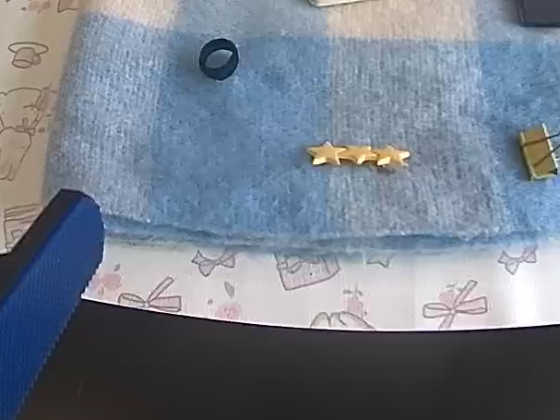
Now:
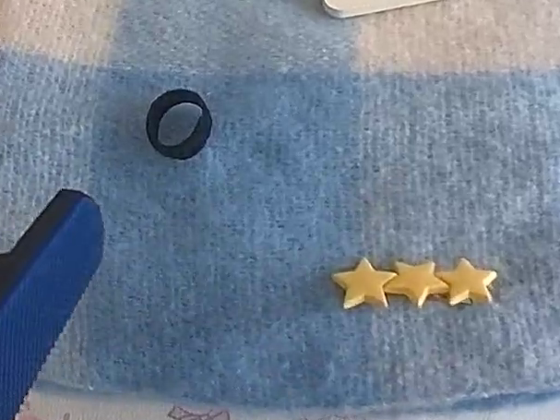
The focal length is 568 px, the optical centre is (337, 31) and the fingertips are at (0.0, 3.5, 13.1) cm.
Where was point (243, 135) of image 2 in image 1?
[257, 69]
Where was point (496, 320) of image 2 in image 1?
[409, 184]
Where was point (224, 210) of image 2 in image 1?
[244, 111]
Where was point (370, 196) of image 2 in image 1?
[332, 107]
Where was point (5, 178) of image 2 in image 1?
[103, 90]
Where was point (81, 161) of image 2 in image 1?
[154, 82]
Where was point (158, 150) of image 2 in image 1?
[205, 73]
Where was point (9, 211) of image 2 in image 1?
[105, 109]
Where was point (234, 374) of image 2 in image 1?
[244, 206]
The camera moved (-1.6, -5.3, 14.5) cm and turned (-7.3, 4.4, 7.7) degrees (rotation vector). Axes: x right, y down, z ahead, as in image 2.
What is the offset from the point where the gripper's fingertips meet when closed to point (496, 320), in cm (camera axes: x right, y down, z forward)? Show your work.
In image 1: (409, 184)
Lens distortion: too large to triangulate
Depth ≈ 17.5 cm
Right of the camera ≈ 5.6 cm
Down from the camera ≈ 10.1 cm
Offset = (right, down, depth) − fingertips = (5.6, 10.1, 17.5) − (0.0, 3.5, 13.1) = (5.6, 6.6, 4.4) cm
Would closing now pinch that exact spot? no
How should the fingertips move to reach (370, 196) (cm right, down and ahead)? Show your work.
In image 1: (332, 107)
Lens distortion: small
Corrected for the turn = (332, 107) rotated by (7.3, -4.4, -7.7) degrees = (294, 37)
Disparity in y = 37 − 196 = -159 px
Pixels from centre = 37 − 31 = 6 px
Depth = (focal length × move down − pixels from centre × move ahead) / disparity = (568 × (-5.3) − 6 × 14.5) / (-159) = (-3010.4 − 87) / (-159) = -3097.4 / (-159) = 19.5 cm
Right of the camera ≈ 1.2 cm
Down from the camera ≈ 5.8 cm
Offset = (right, down, depth) − fingertips = (1.2, 5.8, 19.5) − (0.0, 3.5, 13.1) = (1.2, 2.3, 6.4) cm
Would closing now pinch that exact spot? no
